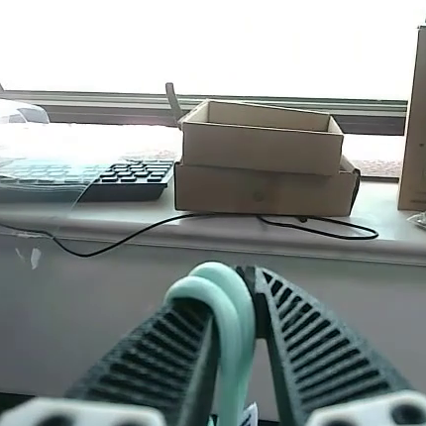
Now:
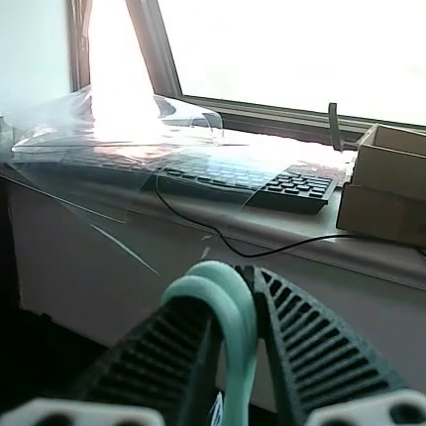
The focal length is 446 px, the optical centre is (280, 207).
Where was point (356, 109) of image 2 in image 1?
[193, 87]
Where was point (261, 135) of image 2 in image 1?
[93, 125]
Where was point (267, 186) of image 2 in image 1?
[101, 178]
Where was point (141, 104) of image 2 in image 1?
out of view
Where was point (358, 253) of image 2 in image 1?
[201, 230]
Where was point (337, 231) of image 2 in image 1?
[178, 212]
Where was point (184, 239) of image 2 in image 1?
[14, 250]
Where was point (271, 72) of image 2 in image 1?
[97, 56]
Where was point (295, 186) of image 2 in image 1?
[133, 174]
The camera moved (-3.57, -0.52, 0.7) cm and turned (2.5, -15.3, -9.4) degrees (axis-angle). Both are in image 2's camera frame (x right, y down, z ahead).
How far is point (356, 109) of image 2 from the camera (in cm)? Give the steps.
Match in image 1: (193, 87)
Lens distortion: small
With the camera's turn undone = (193, 87) rotated by (-2.5, 15.3, 9.4) degrees = (332, 106)
Shift in x = 332 - 356 = -24 px
Pixels from centre = 332 - 280 = 52 px
Depth = (focal length · move right - pixels from centre · move ahead) / shift = (446 · (-3.57) - 52 · 0.7) / (-24) = (-1592.22 - 36.4) / (-24) = -1628.62 / (-24) = 67.9 cm
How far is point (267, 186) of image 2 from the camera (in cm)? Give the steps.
Match in image 1: (101, 178)
Lens distortion: small
With the camera's turn undone = (101, 178) rotated by (-2.5, 15.3, 9.4) degrees = (233, 181)
Shift in x = 233 - 267 = -34 px
Pixels from centre = 233 - 280 = -47 px
Depth = (focal length · move right - pixels from centre · move ahead) / shift = (446 · (-3.57) - (-47) · 0.7) / (-34) = (-1592.22 - (-32.9)) / (-34) = -1559.32 / (-34) = 45.9 cm
